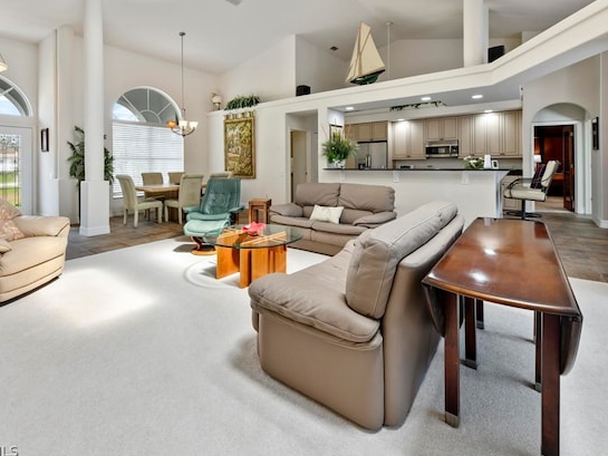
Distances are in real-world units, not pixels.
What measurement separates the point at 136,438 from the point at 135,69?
27.7 ft

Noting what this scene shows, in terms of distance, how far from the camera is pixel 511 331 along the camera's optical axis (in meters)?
2.47

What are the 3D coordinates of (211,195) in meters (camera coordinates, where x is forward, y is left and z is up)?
(5.09, 1.34, 0.47)

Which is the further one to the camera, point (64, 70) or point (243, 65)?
point (243, 65)

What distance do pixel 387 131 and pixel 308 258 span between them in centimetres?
573

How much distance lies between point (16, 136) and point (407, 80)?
764cm

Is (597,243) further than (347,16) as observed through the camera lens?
No

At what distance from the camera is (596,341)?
7.69ft

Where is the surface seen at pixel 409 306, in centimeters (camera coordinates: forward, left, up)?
(154, -45, -33)

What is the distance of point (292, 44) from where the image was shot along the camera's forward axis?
311 inches

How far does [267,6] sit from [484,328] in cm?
674

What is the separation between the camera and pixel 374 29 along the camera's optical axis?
7905 millimetres

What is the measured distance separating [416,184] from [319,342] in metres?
4.80

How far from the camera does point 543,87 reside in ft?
23.8

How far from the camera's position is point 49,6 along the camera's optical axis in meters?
5.80

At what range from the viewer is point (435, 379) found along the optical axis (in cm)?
192

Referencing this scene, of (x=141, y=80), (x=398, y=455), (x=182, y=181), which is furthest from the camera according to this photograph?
(x=141, y=80)

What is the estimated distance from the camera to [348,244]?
9.62ft

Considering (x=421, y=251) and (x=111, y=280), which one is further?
(x=111, y=280)

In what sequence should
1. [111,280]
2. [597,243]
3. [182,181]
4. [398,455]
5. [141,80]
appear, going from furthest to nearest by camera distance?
[141,80], [182,181], [597,243], [111,280], [398,455]

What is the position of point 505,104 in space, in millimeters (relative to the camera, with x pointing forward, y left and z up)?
(7450, -4180, 2569)

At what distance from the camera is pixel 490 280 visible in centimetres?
132

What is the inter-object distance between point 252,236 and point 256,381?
1920 millimetres
